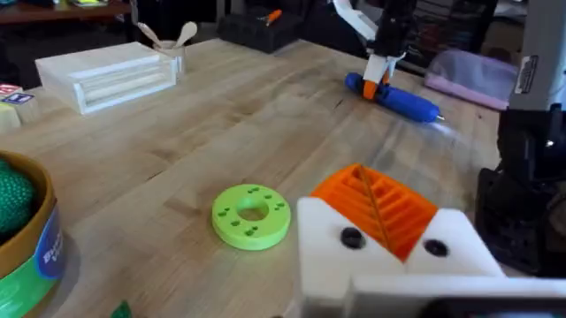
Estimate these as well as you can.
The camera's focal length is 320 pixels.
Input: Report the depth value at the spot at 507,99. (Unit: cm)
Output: About 76.6 centimetres from the camera.
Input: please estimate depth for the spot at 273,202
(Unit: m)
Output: Roughly 0.384 metres from the viewpoint.
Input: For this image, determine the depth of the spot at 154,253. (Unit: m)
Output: Looks like 0.328 metres.
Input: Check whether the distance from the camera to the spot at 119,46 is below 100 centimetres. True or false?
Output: true
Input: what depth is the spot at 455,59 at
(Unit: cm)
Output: Its depth is about 79.5 centimetres.
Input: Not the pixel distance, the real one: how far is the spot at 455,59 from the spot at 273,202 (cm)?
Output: Around 67.3 centimetres, point to point.
